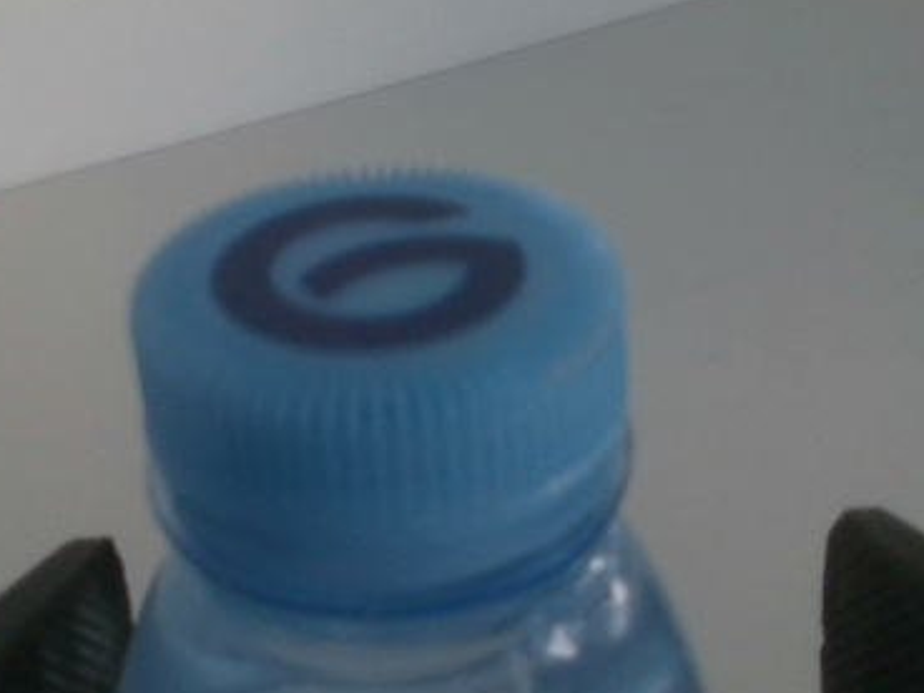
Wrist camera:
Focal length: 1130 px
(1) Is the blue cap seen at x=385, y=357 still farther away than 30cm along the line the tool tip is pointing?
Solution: no
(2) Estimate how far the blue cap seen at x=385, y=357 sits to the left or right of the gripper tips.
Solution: left: 2.2cm
